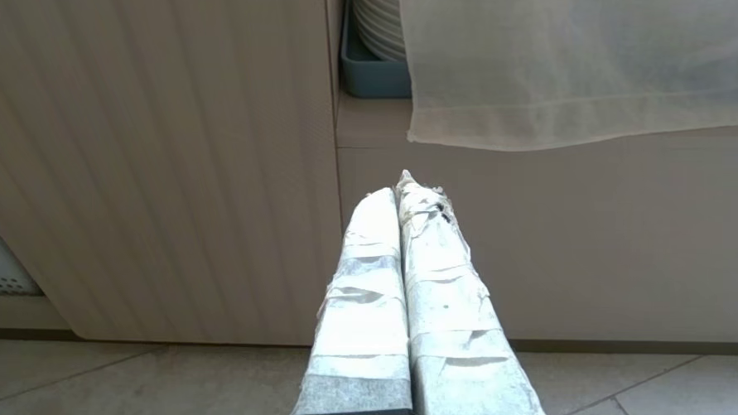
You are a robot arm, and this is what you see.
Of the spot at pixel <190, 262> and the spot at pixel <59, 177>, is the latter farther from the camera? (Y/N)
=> N
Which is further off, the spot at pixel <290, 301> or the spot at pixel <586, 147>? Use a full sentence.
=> Looking at the spot at pixel <290, 301> and the spot at pixel <586, 147>, the one further back is the spot at pixel <290, 301>.
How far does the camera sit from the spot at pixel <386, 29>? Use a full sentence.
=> The spot at pixel <386, 29> lies at roughly 51.8 centimetres from the camera.
